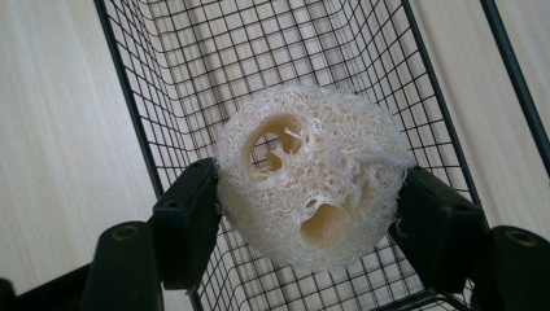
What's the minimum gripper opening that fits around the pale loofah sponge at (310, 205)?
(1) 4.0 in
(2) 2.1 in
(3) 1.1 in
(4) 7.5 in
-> (2)
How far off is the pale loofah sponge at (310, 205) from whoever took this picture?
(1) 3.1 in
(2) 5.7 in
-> (1)
